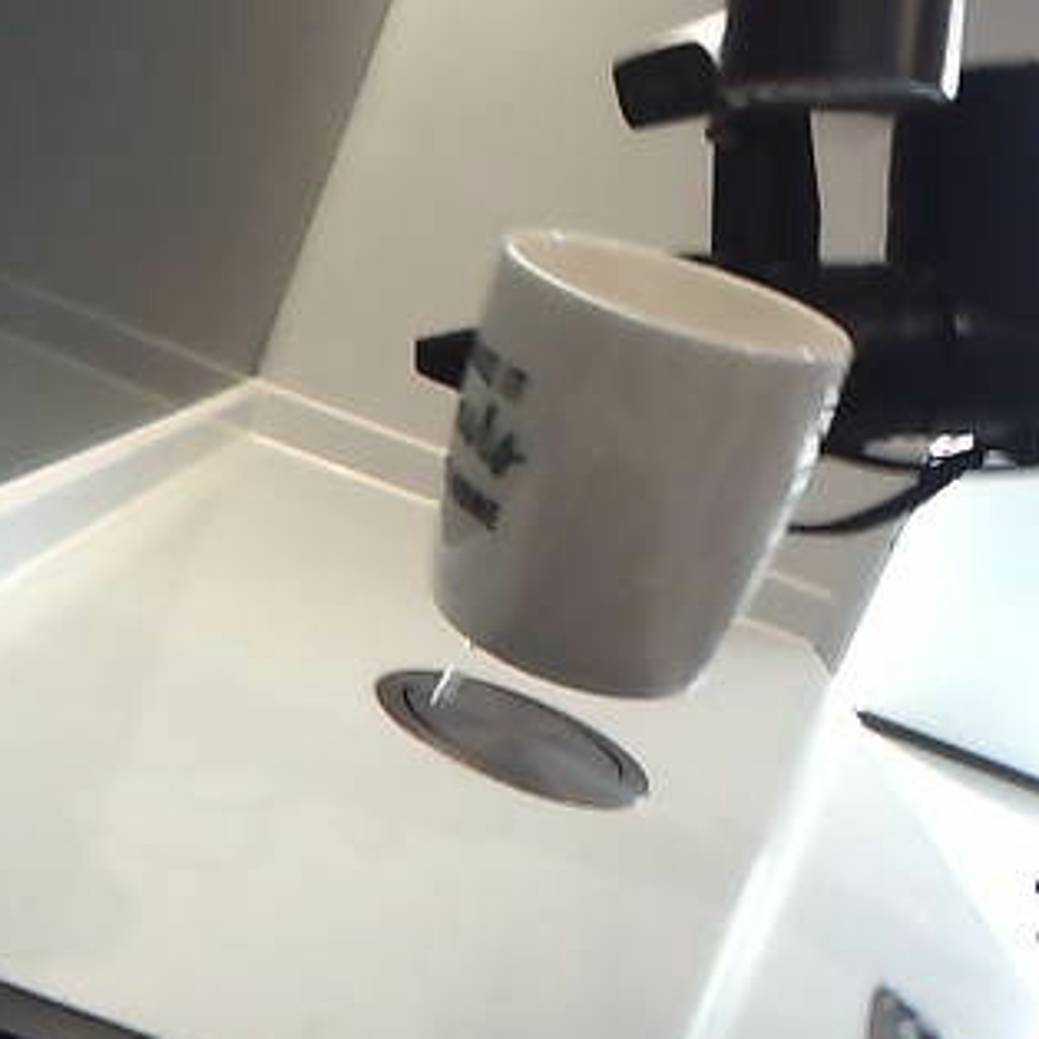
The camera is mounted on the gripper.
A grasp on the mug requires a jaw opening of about 8.3 cm.
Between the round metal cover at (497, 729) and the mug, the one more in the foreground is the mug.
